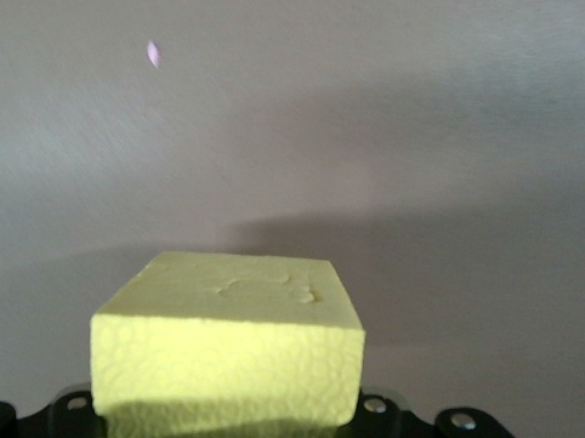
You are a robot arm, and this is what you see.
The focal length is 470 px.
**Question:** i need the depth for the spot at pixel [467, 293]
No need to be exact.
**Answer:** 0.22 metres

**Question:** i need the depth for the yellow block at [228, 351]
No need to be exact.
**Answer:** 0.10 metres

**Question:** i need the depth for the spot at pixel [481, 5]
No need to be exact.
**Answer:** 0.20 metres

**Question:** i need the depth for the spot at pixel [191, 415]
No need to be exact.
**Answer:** 0.11 metres

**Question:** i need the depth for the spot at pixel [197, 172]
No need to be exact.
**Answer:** 0.21 metres

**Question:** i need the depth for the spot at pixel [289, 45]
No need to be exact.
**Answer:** 0.20 metres

